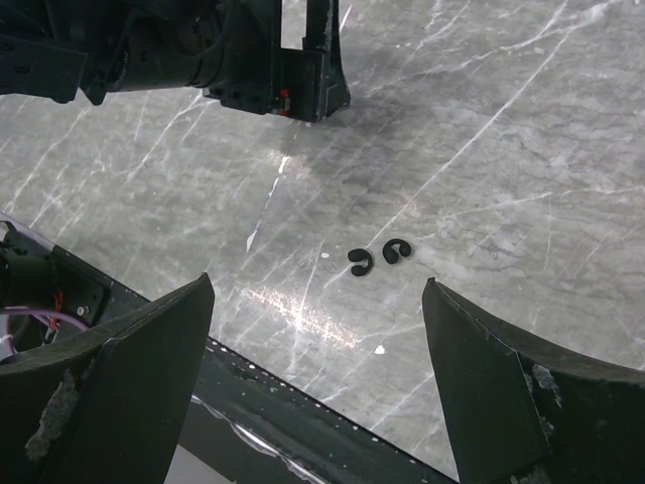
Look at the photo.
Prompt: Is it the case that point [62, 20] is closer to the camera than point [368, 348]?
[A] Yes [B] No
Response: [A]

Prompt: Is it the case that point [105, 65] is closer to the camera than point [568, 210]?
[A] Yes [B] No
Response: [A]

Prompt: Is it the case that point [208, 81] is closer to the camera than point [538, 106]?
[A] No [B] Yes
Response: [B]

